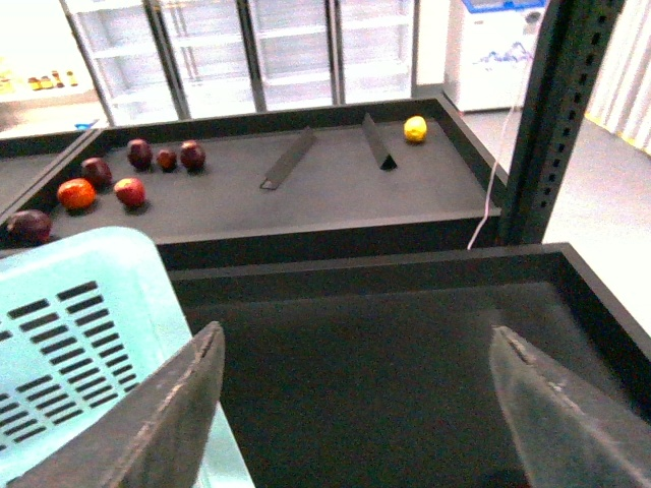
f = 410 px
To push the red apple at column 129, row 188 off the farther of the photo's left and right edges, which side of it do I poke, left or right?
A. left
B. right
A. left
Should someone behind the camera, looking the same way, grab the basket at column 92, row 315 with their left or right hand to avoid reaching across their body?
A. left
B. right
A. left
